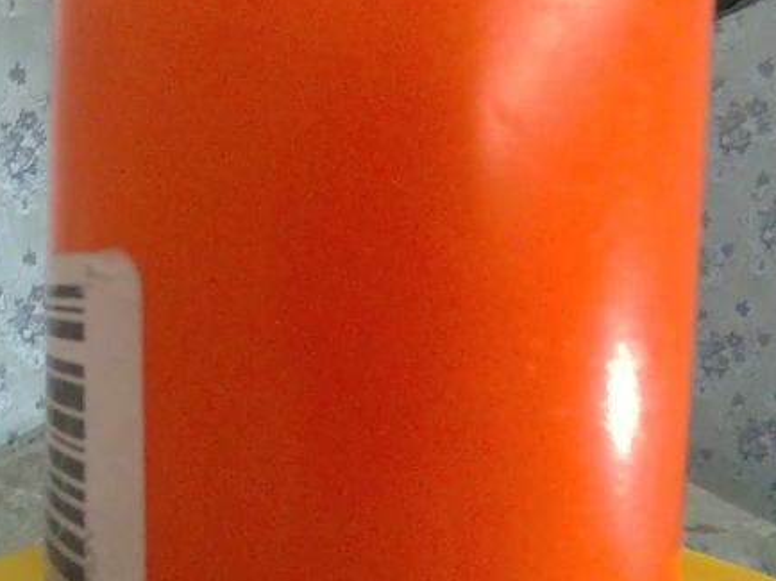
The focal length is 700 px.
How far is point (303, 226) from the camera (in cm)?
4.4
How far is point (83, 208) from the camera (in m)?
0.048
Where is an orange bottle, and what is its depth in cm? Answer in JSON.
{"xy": [381, 108], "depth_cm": 4.2}
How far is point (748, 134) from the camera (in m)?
0.567
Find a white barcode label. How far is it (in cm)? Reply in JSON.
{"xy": [95, 487], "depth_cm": 4.9}
